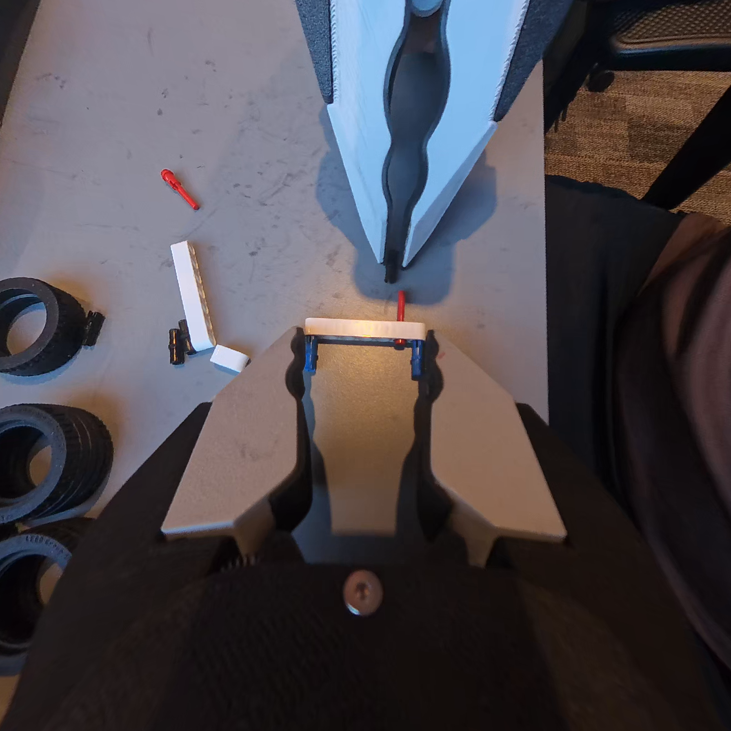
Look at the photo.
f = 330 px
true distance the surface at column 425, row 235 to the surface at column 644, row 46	19.8cm
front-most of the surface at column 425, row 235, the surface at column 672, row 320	the surface at column 425, row 235
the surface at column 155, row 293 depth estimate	15.8cm
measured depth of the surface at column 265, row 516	6.6cm
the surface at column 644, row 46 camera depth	19.5cm
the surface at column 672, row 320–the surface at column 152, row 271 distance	29.5cm
